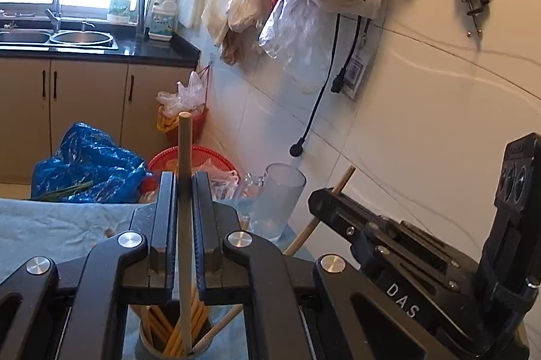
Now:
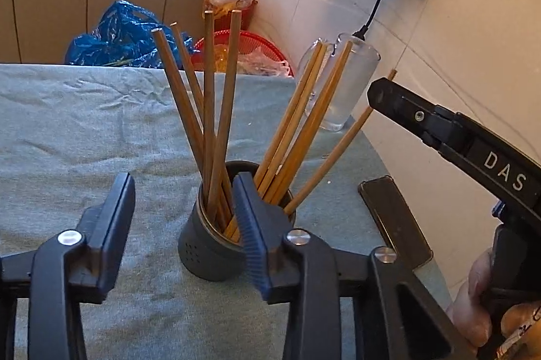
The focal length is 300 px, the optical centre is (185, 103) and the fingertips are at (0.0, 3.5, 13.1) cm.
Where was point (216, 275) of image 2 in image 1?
out of view
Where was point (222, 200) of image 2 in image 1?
[157, 325]
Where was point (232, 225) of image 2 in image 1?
[172, 338]
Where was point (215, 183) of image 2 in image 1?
[147, 320]
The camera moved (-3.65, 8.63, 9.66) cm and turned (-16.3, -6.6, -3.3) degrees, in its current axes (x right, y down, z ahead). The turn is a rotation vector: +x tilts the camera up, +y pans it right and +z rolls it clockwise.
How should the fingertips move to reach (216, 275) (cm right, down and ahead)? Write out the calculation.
In image 1: out of view, so can't triangulate
Estimated depth ≈ 24.1 cm
Right of the camera ≈ 2.9 cm
Down from the camera ≈ 15.8 cm
Offset = (right, down, depth) − fingertips = (2.9, 15.8, 24.1) − (0.0, 3.5, 13.1) = (2.9, 12.3, 11.0) cm
Between the fingers? no
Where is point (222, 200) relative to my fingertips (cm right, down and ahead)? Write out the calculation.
In image 1: (157, 325)
Lens distortion: too large to triangulate
Estimated depth ≈ 22.1 cm
Right of the camera ≈ 2.9 cm
Down from the camera ≈ 7.5 cm
Offset = (right, down, depth) − fingertips = (2.9, 7.5, 22.1) − (0.0, 3.5, 13.1) = (2.9, 4.0, 9.0) cm
Between the fingers? no
